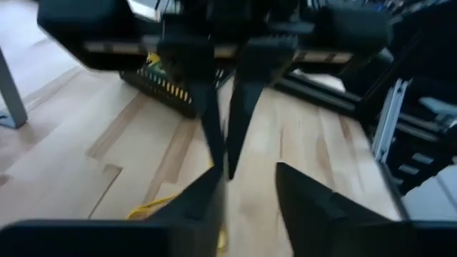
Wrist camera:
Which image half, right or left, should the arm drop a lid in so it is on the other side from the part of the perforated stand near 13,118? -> right
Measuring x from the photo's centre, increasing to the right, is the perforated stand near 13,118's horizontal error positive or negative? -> negative
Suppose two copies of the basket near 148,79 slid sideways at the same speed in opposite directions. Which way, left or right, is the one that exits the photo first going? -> left
